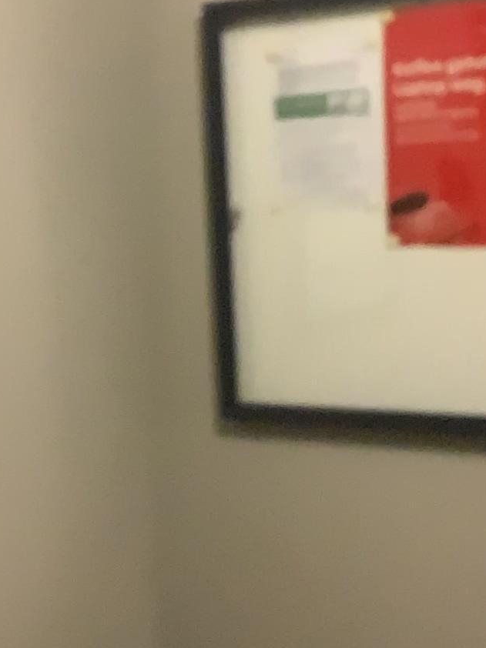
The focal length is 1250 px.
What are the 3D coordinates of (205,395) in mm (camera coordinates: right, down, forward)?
(-104, 196, 3454)

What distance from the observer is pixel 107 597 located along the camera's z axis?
11.5 ft

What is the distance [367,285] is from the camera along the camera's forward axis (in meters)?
3.21

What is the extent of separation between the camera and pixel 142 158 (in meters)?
3.47

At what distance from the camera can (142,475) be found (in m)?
3.58

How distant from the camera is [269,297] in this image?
11.0 feet

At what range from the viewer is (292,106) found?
324 centimetres

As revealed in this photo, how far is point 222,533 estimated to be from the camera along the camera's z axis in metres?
3.50

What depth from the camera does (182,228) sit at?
3.41 m

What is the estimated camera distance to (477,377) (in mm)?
3114
